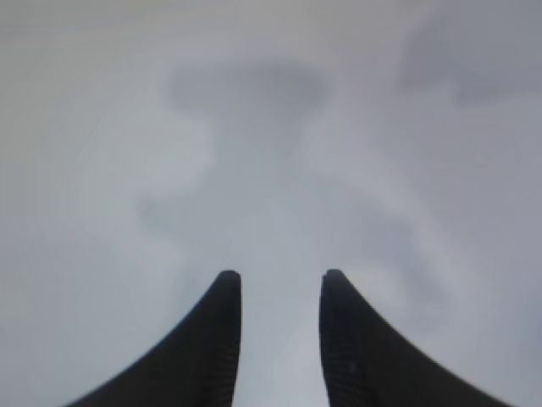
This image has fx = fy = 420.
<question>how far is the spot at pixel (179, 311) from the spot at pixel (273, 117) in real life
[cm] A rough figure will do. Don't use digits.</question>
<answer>fifteen centimetres</answer>
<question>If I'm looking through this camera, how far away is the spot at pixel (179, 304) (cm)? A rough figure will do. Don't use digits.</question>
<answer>twenty-eight centimetres</answer>
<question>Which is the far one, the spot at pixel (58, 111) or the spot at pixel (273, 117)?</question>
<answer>the spot at pixel (58, 111)</answer>
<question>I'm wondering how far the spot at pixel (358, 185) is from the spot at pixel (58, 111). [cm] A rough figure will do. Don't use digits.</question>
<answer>twenty-three centimetres</answer>
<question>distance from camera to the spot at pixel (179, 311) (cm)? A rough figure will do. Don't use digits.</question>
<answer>twenty-eight centimetres</answer>
